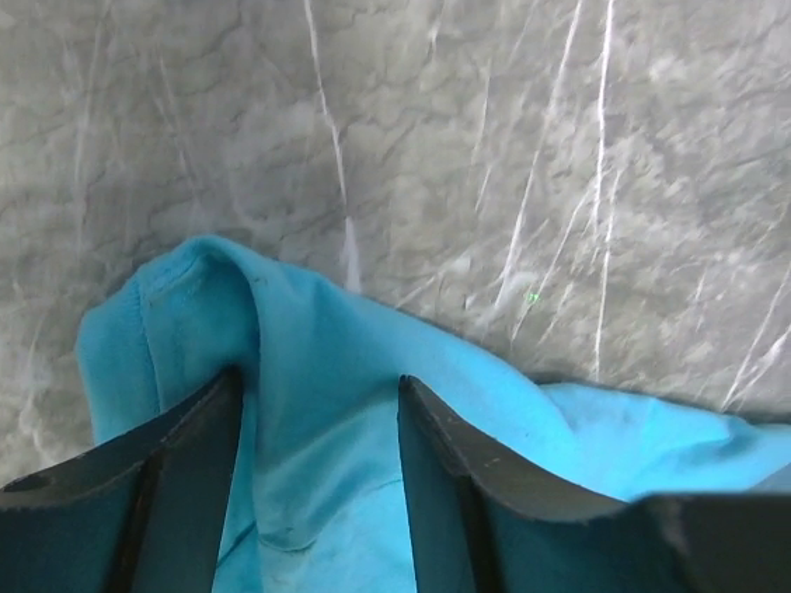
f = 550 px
1. you're the gripper. is the cloth @ (316, 572) less than 9 centimetres from your fingertips?
yes
